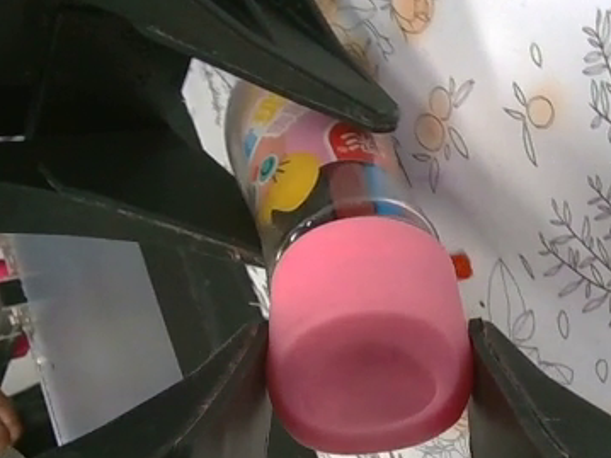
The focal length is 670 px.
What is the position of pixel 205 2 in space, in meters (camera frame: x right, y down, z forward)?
(-0.023, -0.052, 0.159)

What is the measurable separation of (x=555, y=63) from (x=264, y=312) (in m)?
0.187

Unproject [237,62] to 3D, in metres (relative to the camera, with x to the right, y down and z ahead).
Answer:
(-0.016, -0.040, 0.164)

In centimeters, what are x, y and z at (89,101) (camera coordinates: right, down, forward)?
(-6.4, -3.8, 21.0)

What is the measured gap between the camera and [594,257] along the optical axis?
0.163m

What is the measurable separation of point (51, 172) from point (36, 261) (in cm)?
54.7

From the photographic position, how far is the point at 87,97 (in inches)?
8.22

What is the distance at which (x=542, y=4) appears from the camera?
0.165 meters

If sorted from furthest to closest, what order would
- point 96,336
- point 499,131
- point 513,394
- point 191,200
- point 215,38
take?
point 96,336, point 191,200, point 499,131, point 215,38, point 513,394

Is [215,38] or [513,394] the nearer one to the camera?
[513,394]

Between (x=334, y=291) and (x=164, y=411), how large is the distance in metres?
0.043

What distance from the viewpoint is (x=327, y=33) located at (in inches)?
7.34

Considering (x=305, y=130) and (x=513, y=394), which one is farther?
(x=305, y=130)

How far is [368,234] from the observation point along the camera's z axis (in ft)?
0.451

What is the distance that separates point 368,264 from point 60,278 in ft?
1.809

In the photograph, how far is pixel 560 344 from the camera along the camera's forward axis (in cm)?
17.6

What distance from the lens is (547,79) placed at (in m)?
0.167

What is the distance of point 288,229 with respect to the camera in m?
0.155

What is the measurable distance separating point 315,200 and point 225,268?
191 millimetres

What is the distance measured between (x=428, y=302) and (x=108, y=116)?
5.35 inches

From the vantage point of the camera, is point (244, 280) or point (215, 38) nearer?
point (215, 38)

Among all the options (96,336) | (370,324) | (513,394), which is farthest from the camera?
(96,336)

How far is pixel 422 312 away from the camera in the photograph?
0.403 ft
